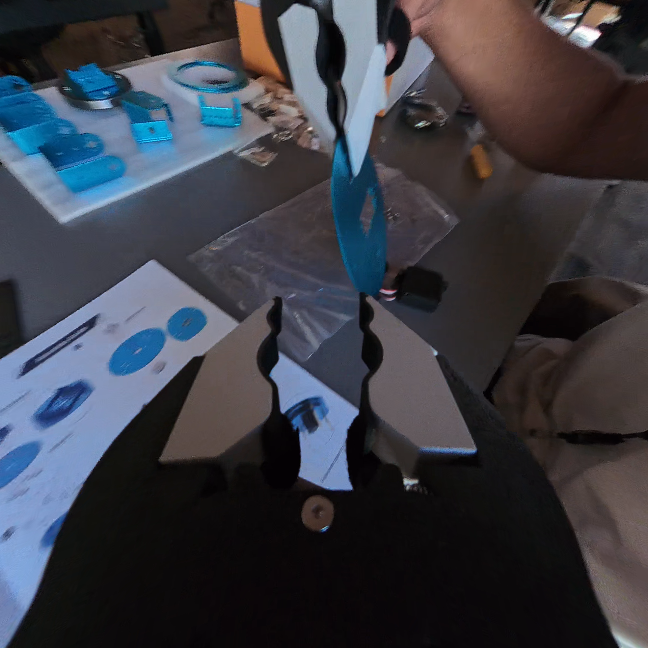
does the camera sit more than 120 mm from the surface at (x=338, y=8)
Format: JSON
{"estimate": true}
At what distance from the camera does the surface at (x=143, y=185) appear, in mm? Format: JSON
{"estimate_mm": 334}
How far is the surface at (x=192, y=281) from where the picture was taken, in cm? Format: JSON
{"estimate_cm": 27.9}
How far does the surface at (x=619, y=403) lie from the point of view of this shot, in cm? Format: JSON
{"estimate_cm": 26.9}
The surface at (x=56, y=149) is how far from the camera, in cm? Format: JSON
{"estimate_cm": 31.9}
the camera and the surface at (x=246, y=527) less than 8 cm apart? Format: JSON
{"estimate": true}
